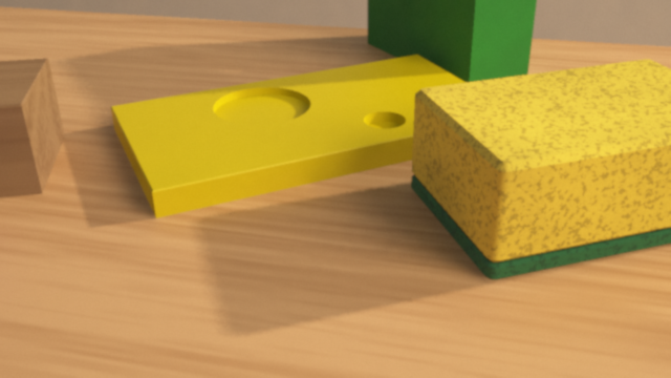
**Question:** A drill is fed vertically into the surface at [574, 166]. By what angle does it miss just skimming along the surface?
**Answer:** 1 degree

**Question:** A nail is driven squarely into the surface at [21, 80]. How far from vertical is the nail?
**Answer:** 0 degrees

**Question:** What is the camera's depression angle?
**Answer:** 29 degrees

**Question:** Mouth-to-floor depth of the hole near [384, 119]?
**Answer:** 0.5 centimetres

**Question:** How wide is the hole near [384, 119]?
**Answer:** 1.8 centimetres

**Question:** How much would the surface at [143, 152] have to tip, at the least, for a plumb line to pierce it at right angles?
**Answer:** 0 degrees

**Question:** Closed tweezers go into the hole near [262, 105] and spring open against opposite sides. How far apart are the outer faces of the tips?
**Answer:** 4.3 centimetres

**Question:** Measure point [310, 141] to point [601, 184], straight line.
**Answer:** 11.6 centimetres

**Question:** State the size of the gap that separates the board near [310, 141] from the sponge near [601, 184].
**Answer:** 1.9 centimetres

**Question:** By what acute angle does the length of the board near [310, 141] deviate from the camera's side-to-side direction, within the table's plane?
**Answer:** 25 degrees

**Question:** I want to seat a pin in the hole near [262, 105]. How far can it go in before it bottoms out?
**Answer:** 0.4 centimetres

